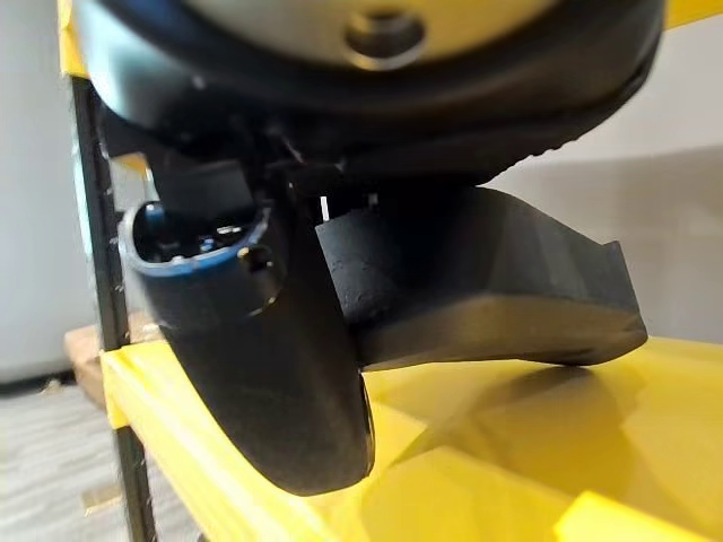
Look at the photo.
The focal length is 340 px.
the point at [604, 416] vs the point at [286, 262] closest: The point at [286, 262].
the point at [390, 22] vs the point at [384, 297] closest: The point at [390, 22].
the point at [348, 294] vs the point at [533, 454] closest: The point at [348, 294].
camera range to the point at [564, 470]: 0.083 meters.
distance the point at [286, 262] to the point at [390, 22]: 0.037 meters.
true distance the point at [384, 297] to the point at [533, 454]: 0.075 meters.
